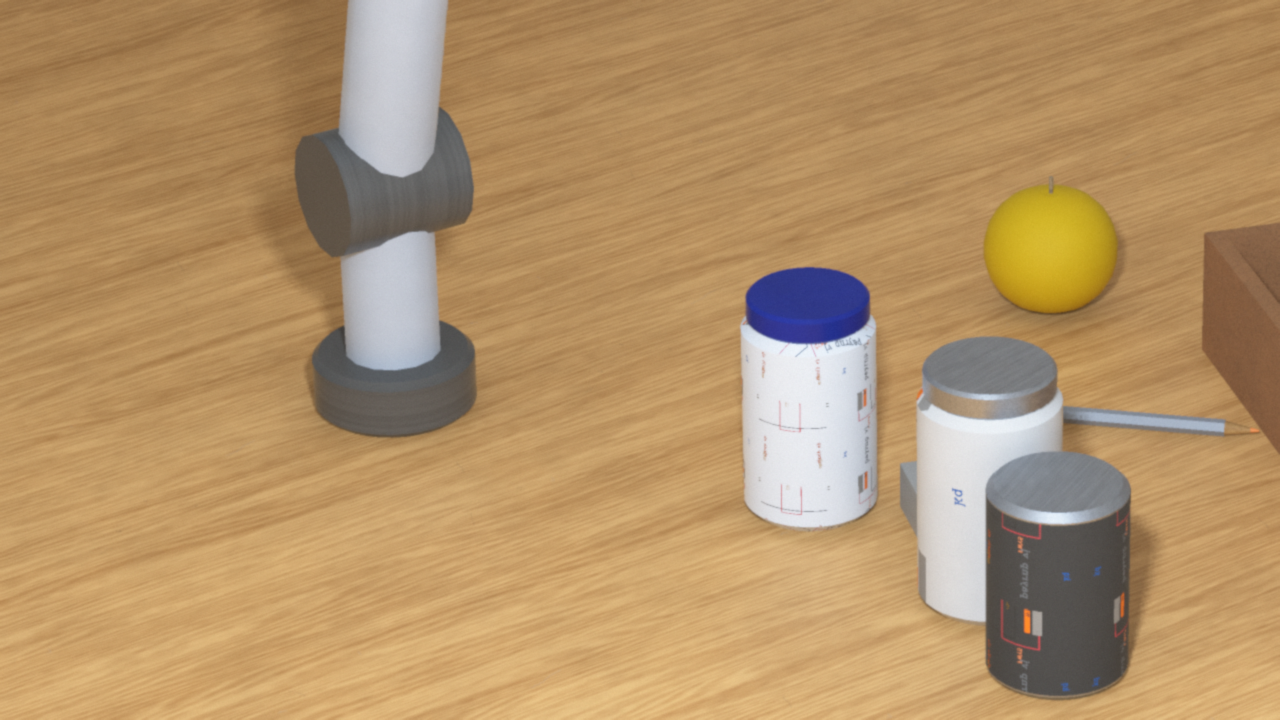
(1) Can you see whether the point at 451,41 or the jar at 809,399 is farther from the camera?
Solution: point at 451,41
(2) Give an estimate of the distance between the jar at 809,399 and the can at 1057,575. In cm, please. Number only.
Solution: 22
(3) Compute the depth of the point at 1264,423 in camera coordinates. In cm, please. Number only.
Solution: 303
(4) Say the depth of the can at 1057,575. In cm, please. Number only.
Solution: 275
